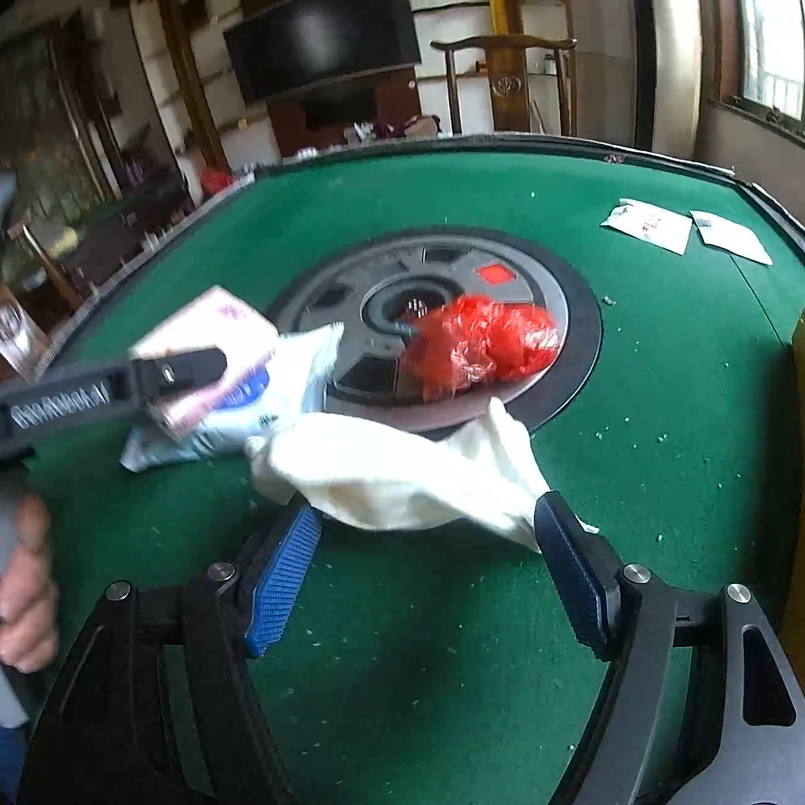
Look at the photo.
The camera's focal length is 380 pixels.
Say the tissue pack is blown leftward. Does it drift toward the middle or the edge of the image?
The edge.
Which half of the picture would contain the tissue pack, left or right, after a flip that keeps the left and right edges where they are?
Left.
